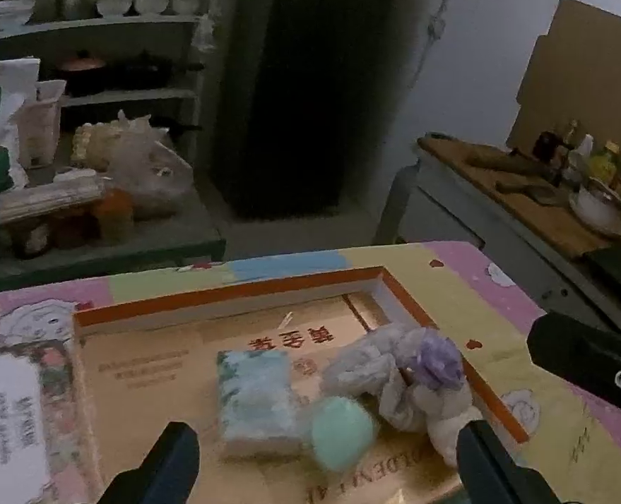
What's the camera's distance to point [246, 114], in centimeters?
181.2 centimeters
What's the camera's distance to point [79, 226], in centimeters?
85.4 centimeters
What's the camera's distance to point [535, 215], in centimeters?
92.8 centimeters
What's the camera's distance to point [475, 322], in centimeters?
43.7 centimeters
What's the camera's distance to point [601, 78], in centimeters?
111.5 centimeters
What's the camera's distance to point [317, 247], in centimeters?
199.1 centimeters
